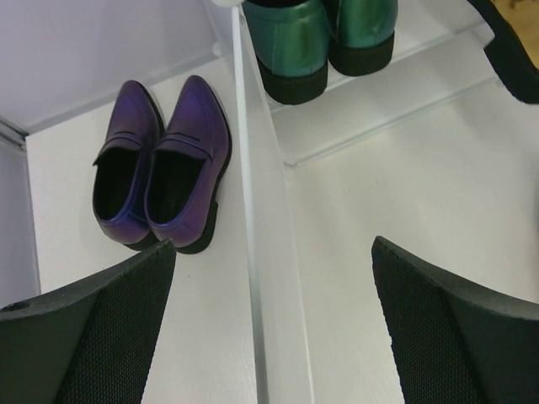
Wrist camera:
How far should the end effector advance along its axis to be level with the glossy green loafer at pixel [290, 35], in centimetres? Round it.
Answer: 25 centimetres
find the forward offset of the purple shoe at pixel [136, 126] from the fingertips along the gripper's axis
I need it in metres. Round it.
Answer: 0.34 metres
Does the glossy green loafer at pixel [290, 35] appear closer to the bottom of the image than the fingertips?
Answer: no
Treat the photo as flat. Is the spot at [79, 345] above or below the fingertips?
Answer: below
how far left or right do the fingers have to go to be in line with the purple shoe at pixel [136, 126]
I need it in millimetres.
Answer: left by 215 millimetres
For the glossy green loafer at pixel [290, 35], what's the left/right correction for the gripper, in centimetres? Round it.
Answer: right by 2 centimetres
